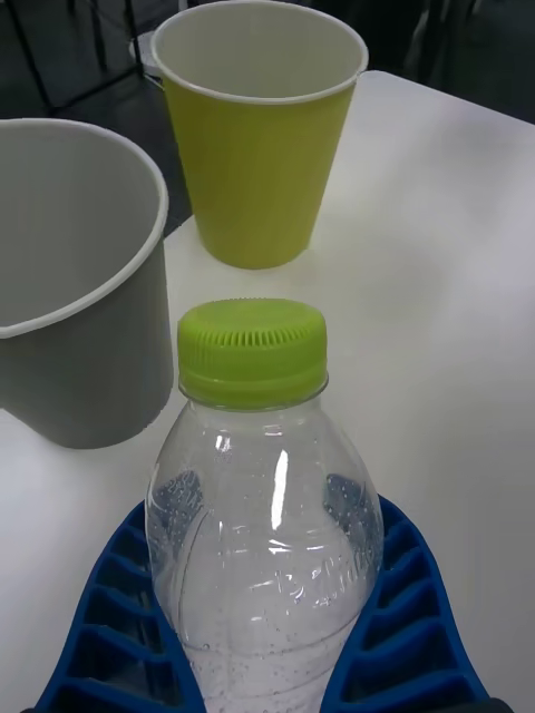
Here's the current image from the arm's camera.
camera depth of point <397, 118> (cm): 78
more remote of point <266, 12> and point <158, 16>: point <158, 16>
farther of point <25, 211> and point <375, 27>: point <375, 27>
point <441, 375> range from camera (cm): 50
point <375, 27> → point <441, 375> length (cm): 124
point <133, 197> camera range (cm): 35
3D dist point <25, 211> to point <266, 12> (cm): 34
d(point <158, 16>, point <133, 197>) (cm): 302
